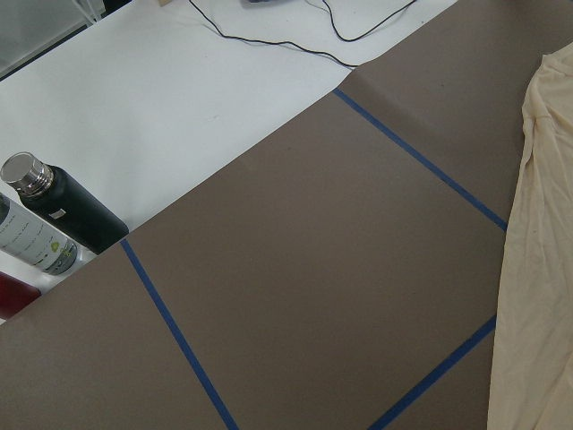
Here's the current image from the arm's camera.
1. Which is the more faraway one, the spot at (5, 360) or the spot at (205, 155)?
The spot at (205, 155).
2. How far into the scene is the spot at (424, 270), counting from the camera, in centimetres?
About 51 centimeters.
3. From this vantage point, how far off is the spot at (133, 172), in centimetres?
About 80 centimeters.
